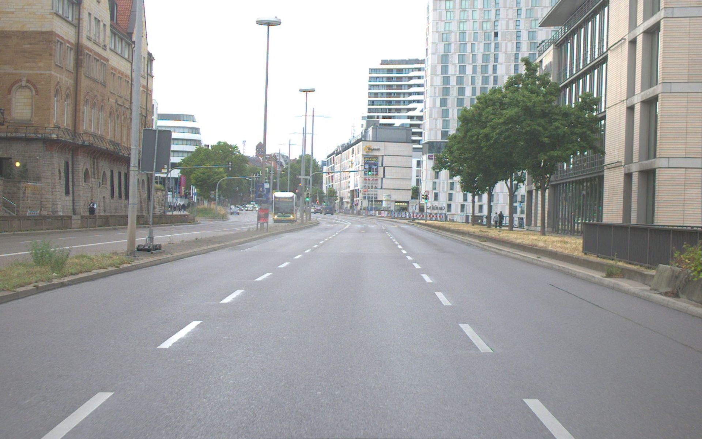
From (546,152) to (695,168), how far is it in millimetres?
7837

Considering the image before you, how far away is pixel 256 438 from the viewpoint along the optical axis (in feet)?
26.5

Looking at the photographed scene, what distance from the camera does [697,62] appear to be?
2394 inches

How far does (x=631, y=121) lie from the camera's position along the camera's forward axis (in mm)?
71339

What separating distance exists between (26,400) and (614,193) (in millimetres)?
71859

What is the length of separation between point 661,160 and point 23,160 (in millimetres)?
39823

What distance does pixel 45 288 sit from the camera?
20.2 m

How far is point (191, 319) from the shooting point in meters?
16.3

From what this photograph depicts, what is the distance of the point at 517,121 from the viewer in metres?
63.4

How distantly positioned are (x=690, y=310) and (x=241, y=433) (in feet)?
36.5

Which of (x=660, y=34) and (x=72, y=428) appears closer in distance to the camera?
(x=72, y=428)

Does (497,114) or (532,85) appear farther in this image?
(497,114)

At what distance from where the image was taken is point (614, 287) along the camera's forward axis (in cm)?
2337

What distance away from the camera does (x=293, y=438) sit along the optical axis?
806cm

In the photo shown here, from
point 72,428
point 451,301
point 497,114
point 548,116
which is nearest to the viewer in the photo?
point 72,428

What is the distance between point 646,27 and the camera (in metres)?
69.7

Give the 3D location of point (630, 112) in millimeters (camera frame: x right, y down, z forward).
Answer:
(16095, -5784, 71486)

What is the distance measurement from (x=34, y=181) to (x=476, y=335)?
6789cm

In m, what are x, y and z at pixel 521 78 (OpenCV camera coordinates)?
(11.01, -8.63, 79.99)

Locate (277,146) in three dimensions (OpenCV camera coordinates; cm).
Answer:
(-416, -399, 7289)

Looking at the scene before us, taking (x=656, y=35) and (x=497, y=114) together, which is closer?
(x=656, y=35)

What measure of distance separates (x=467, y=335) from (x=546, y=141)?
50.9 m

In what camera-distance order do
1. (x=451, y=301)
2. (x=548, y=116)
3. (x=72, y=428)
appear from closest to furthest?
(x=72, y=428) < (x=451, y=301) < (x=548, y=116)
